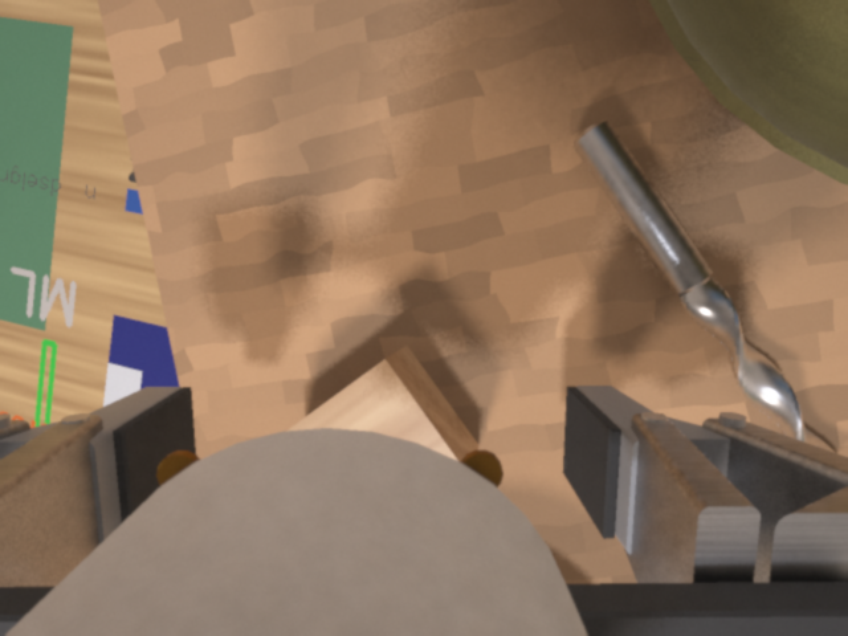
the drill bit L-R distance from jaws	right 3.2 inches
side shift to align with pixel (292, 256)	left 1.3 inches
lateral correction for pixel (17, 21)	left
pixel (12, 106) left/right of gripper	left
